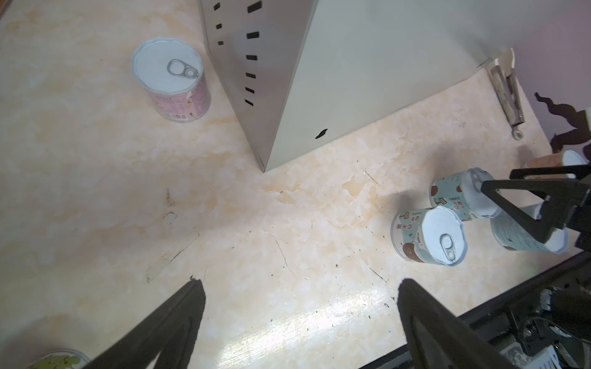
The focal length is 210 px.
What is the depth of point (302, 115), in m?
0.183
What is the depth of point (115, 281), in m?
0.227
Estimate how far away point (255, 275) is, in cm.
26.4
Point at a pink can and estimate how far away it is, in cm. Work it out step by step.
Location: (167, 65)
Endpoints: (149, 94), (201, 60)
Size in the image = √((201 - 149)² + (94 - 60)²) = 62 px
Physical size ≈ 7.0 cm
Distance = focal length · physical size / size in the image = 210 · 7.0 / 62 = 23.7 cm
